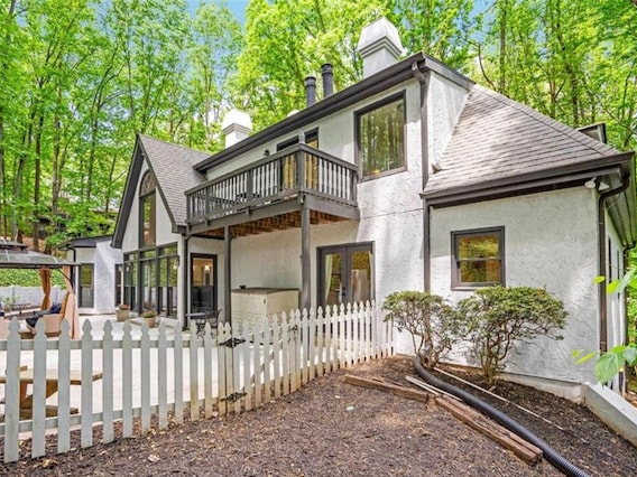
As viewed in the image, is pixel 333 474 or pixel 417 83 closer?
pixel 333 474

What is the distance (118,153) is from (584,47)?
2349 centimetres

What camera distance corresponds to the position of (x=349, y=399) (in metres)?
4.75

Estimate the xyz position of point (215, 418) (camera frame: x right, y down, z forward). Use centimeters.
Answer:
(-119, 209, 416)

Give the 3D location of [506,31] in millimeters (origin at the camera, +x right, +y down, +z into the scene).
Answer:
(8094, -8926, 15659)

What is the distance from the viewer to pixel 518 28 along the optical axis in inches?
588

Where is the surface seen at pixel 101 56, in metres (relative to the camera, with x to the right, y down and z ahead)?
(-12.61, -10.57, 20.67)

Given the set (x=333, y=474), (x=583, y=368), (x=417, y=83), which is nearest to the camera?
(x=333, y=474)

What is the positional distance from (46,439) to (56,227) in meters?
22.7

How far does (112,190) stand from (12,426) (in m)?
22.7

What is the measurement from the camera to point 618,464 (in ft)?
12.9

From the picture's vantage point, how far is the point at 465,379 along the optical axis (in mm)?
5777

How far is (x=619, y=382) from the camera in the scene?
7207mm

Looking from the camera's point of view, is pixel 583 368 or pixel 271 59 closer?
pixel 583 368

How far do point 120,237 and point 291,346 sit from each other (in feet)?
41.4

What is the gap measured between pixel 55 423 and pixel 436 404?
4.13 m

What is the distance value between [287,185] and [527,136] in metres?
4.74

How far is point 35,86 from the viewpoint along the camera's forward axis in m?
18.4

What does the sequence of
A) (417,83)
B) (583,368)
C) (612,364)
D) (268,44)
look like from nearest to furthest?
(612,364) < (583,368) < (417,83) < (268,44)

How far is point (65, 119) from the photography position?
66.6ft

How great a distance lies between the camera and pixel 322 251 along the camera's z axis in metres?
9.03

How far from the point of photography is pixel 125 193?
14220mm

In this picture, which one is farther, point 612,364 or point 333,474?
point 333,474
